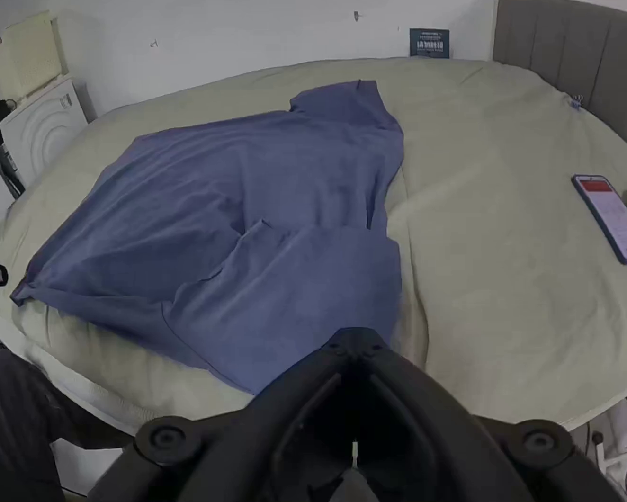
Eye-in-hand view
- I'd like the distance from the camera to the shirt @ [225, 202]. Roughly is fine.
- 34 centimeters
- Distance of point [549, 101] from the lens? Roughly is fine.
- 37 centimeters
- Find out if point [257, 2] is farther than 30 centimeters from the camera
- yes
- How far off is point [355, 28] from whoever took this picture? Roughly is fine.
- 82 centimeters
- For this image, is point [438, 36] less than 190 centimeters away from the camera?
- yes
